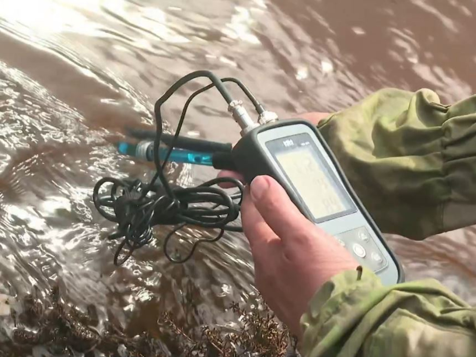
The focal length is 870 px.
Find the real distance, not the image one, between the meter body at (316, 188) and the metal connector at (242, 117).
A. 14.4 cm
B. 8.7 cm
B.
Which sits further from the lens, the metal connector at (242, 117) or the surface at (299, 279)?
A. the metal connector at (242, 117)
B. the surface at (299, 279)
A.
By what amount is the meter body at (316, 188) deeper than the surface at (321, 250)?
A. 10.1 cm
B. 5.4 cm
A.
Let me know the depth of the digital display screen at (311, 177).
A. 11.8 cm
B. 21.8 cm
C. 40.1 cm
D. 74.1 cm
D.
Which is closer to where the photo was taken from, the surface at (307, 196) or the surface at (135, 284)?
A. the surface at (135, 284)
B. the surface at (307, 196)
B.
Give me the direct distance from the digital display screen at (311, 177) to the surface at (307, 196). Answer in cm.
2.2 cm.
